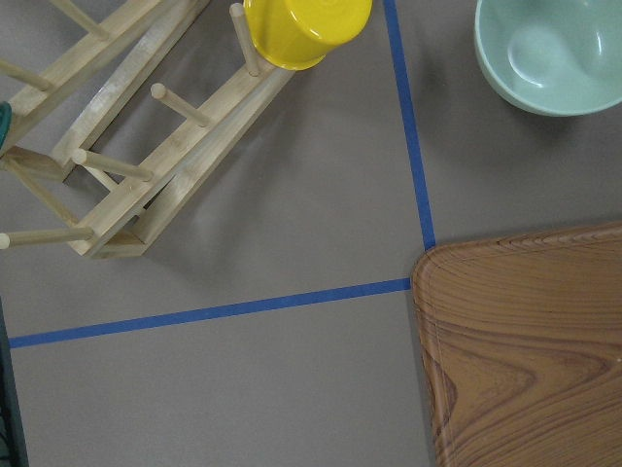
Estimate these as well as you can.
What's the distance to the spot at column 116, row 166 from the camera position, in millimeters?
The camera is 278mm from the spot at column 116, row 166.
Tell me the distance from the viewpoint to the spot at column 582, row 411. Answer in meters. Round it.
0.37m.
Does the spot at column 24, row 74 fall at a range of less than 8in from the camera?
Nope.
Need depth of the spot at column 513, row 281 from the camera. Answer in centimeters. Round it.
I'd estimate 37cm.
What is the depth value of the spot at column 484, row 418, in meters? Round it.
0.37m from the camera.
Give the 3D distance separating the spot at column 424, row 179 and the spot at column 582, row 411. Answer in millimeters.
approx 228mm
